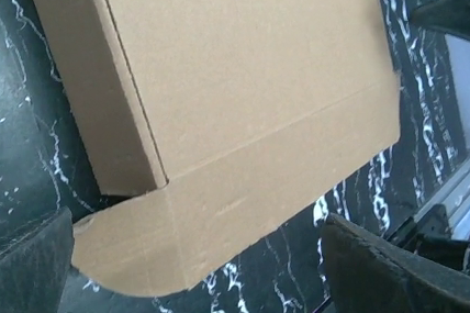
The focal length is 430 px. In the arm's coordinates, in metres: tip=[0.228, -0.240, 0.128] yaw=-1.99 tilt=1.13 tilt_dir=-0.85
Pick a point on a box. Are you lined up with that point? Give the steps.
Box: pixel (215, 33)
Where the gripper would land if it went straight down: (108, 219)
Error right in the image ≈ 0.056 m
Error up in the image ≈ 0.098 m
Image right, in the arm's axes = (cos(yaw), sin(yaw)) = (cos(-1.99), sin(-1.99)) = (-0.407, -0.913)
Image up, in the arm's axes = (-sin(yaw), cos(yaw)) = (0.913, -0.407)
Move = error right × image right + error up × image up = 0.056 × (-0.407, -0.913) + 0.098 × (0.913, -0.407) = (0.067, -0.091) m
New position = tip + move = (0.228, -0.240) + (0.067, -0.091) = (0.295, -0.331) m
Distance to move = √(0.067² + (-0.091)²) = 0.113 m
Lined up (within 0.02 m)? 0.113 ≥ 0.02, so no
